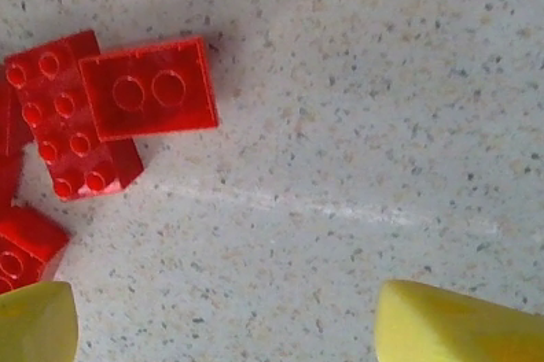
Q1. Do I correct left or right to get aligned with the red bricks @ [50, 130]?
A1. Left

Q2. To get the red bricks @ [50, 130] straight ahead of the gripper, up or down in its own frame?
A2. Down

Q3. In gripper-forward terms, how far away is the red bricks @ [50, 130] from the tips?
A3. About 11.7 cm

